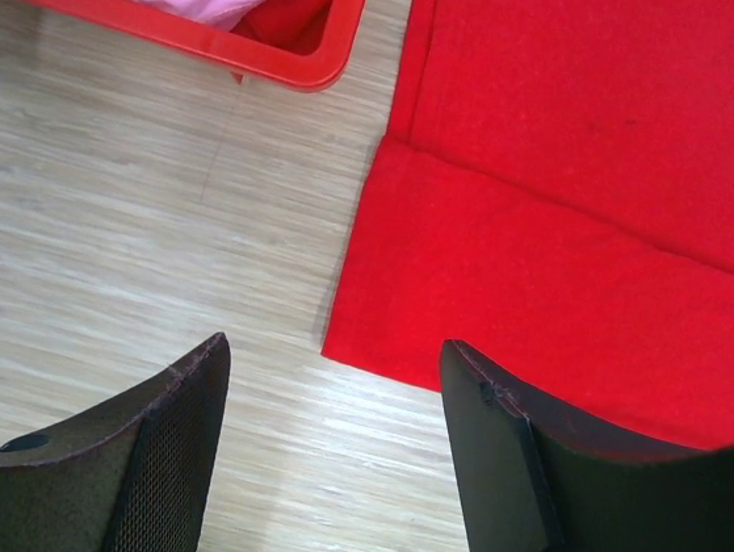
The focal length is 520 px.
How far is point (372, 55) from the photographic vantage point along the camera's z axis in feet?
1.00

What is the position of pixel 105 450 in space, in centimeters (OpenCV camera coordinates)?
(-3.6, 2.4, 6.8)

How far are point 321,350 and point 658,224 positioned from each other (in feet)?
0.73

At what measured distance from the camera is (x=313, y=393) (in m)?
0.33

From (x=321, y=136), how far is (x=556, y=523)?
0.27 metres

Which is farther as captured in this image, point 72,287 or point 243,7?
point 72,287

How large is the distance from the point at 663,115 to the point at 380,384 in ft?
0.79

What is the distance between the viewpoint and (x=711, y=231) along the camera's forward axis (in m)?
0.33

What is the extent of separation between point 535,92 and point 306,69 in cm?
15.3

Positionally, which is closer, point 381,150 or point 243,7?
point 243,7

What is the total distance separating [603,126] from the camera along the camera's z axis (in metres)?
0.32

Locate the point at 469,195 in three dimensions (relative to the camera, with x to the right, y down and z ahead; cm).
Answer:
(6.2, -4.9, 31.6)

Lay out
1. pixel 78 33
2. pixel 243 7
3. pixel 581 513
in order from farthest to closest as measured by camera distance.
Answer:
pixel 78 33
pixel 243 7
pixel 581 513

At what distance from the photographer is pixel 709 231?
0.33m

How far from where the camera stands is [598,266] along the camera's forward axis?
32.5 cm

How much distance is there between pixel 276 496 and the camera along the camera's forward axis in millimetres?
332

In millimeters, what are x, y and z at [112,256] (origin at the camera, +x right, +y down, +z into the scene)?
(-156, -12, 310)

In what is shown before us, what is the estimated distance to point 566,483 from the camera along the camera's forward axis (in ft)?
0.22

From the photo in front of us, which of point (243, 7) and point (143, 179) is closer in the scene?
point (243, 7)

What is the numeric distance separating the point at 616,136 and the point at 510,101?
0.226 feet

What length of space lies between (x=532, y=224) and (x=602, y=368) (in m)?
0.10

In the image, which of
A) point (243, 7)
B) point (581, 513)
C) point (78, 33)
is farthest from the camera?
point (78, 33)

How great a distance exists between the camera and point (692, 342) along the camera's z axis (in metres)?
0.33
